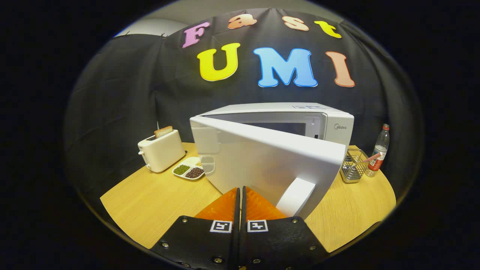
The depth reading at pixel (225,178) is 24 centimeters.
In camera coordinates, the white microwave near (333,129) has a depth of 20 centimeters.
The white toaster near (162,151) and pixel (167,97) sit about 56 centimeters from each other.
